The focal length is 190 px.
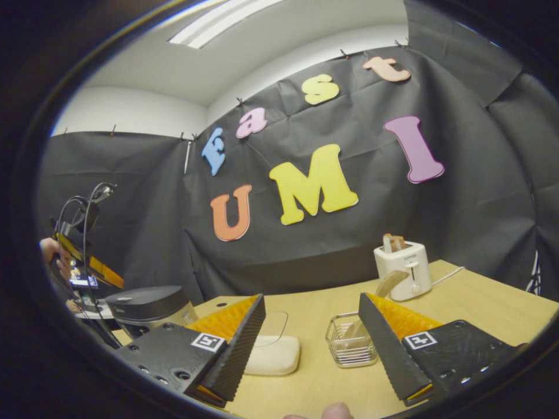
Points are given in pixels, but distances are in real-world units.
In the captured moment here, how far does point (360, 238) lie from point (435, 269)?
32.6cm

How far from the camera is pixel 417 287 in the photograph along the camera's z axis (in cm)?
36.1

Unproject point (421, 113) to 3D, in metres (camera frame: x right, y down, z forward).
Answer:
(0.561, -0.485, 0.542)

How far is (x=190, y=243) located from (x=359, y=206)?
1.111m

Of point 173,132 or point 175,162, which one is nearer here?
point 175,162

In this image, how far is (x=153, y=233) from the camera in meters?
1.095

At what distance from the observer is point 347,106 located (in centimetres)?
75.7

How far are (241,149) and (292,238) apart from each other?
0.690 meters

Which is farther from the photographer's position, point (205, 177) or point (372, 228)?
point (205, 177)

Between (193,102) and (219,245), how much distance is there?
245.6 centimetres

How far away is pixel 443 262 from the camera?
1.643 feet

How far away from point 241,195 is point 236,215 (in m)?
0.126

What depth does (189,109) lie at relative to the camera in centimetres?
203.7

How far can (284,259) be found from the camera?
0.836 metres

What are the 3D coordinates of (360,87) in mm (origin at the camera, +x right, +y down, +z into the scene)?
(362, -714, 717)

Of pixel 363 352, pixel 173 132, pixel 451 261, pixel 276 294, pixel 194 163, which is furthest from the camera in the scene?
pixel 173 132

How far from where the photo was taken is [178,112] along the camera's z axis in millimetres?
1886

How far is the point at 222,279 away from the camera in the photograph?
106.5cm

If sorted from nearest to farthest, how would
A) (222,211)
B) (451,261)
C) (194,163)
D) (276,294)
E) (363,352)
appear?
(363,352) → (451,261) → (276,294) → (222,211) → (194,163)

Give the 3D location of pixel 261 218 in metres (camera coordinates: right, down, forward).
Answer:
(-0.090, 0.048, 0.940)

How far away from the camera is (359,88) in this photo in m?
0.719

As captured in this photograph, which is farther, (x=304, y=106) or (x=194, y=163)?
(x=194, y=163)

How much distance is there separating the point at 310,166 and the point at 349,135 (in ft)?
0.767
